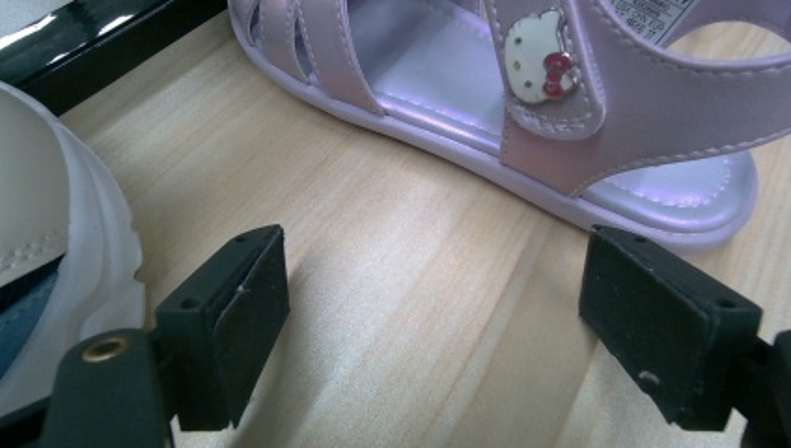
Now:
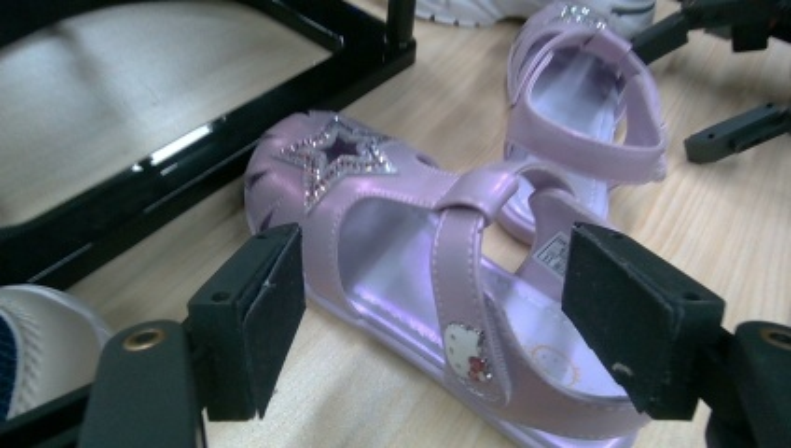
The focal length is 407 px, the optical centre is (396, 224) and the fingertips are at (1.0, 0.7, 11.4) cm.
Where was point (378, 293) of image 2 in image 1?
[406, 88]
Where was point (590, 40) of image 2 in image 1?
out of view
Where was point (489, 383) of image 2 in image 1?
[576, 94]
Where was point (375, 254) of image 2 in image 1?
[397, 51]
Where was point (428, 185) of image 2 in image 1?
out of view
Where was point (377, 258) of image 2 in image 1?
[400, 55]
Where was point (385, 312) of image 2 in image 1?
[417, 106]
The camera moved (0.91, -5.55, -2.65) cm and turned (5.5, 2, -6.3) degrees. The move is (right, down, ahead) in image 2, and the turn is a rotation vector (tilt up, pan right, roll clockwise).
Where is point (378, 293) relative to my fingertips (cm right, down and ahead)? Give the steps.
Match in image 1: (406, 88)
Lens distortion: small
Without the rotation = (406, 88) rotated by (-5.5, -2, 6.3) degrees = (404, 131)
Disparity in y = 131 - 293 = -162 px
Pixels from centre = 131 - 224 = -93 px
Depth = (focal length × move down - pixels from centre × move ahead) / disparity = (407 × (-5.55) - (-93) × (-2.65)) / (-162) = (-2258.85 - 246.45) / (-162) = -2505.3 / (-162) = 15.5 cm
Right of the camera = (x - centre x) × depth / focal length = (378 - 396) × 15.5 / 407 = -0.7 cm
Down from the camera = (y - centre y) × depth / focal length = (293 - 224) × 15.5 / 407 = 2.6 cm
Offset = (right, down, depth) - fingertips = (-0.7, 2.6, 15.5) - (1.0, 0.7, 11.4) = (-1.7, 1.9, 4.1) cm
Would closing now pinch that exact spot? no
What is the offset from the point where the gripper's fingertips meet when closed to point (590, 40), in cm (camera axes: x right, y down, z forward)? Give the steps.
Match in image 1: out of view, so can't triangulate
Estimated depth ≈ 18.4 cm
Right of the camera ≈ 8.9 cm
Down from the camera ≈ -8.4 cm
Offset = (right, down, depth) - fingertips = (8.9, -8.4, 18.4) - (1.0, 0.7, 11.4) = (7.9, -9.1, 7.0) cm
Would closing now pinch that exact spot? no
